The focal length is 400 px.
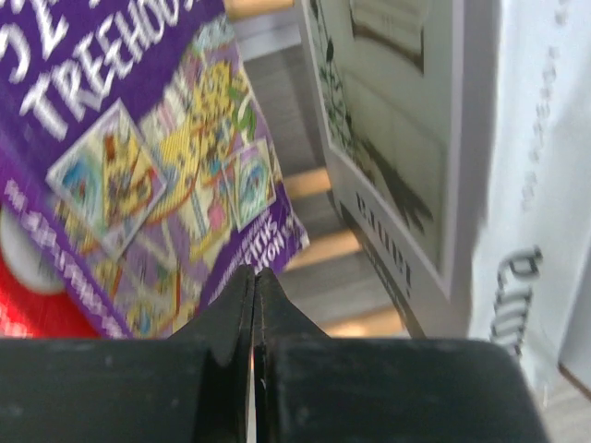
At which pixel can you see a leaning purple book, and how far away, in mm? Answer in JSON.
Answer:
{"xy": [151, 138], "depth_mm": 146}

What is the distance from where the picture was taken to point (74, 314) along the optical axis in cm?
13.7

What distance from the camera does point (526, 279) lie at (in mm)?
130

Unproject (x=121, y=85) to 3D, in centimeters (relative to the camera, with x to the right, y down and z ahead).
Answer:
(-5.9, -4.6, 13.0)

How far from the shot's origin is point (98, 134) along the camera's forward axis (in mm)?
123

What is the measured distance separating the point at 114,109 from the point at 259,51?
0.765 ft

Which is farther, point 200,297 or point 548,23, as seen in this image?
point 200,297

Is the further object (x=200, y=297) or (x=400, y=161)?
(x=200, y=297)

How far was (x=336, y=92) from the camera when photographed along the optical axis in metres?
0.201

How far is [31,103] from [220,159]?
9.7cm

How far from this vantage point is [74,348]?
32 millimetres

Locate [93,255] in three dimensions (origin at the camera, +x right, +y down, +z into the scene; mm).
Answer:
(-66, 11, 125)

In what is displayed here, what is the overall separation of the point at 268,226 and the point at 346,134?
7.0 centimetres

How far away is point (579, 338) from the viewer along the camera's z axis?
0.148m

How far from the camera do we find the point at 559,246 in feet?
0.398

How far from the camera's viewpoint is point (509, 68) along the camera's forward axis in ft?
0.285

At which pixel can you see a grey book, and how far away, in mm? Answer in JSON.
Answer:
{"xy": [391, 138], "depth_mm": 154}

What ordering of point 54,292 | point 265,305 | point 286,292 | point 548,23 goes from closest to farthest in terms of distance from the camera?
1. point 548,23
2. point 265,305
3. point 54,292
4. point 286,292
